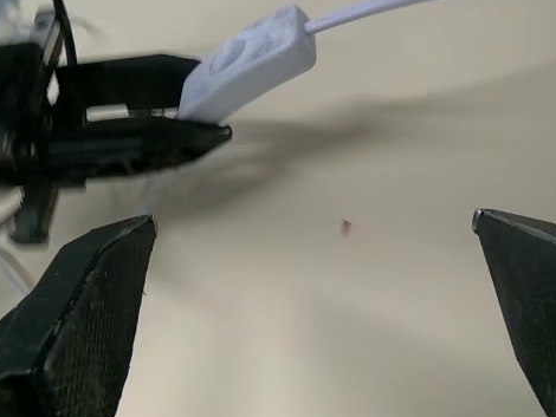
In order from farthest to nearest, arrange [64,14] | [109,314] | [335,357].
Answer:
1. [64,14]
2. [335,357]
3. [109,314]

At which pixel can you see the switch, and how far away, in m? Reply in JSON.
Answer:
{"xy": [247, 59], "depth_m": 0.162}

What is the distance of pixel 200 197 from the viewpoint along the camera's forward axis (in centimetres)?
23.1

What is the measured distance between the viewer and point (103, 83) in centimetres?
19.9

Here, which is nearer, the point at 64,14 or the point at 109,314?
the point at 109,314

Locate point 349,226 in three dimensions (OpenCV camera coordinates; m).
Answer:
(0.028, 0.007, 0.186)

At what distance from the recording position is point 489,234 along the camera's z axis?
0.325 ft

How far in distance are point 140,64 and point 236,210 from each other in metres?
0.077

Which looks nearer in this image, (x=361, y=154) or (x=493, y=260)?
(x=493, y=260)

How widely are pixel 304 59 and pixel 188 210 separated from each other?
0.104 m

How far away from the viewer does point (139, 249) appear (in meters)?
0.090

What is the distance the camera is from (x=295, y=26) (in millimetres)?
156

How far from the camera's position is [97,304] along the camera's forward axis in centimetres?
7.0

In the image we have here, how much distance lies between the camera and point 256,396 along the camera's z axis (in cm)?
16.7

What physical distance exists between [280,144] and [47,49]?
4.26 inches

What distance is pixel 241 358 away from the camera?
17.7cm

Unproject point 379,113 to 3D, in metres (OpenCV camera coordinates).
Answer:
(0.045, -0.042, 0.206)

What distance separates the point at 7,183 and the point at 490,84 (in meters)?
0.192
